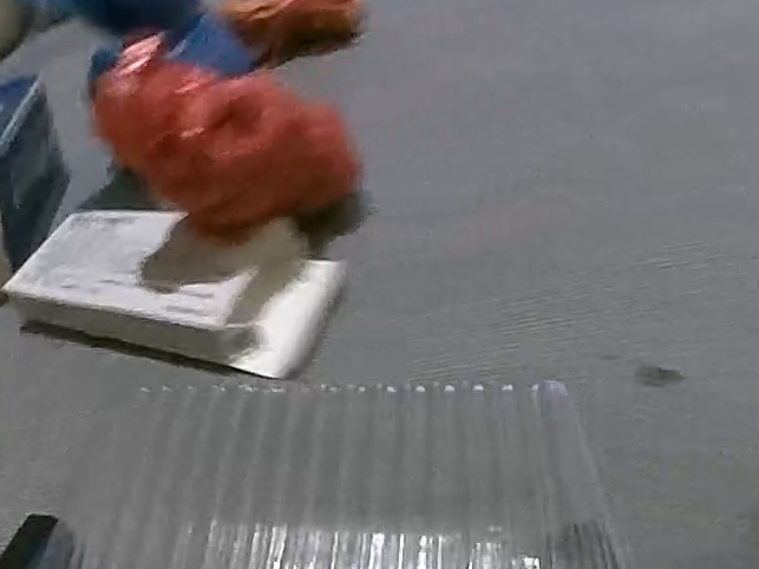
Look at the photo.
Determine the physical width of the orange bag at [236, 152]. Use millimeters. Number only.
49
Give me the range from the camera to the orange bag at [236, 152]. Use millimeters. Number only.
206
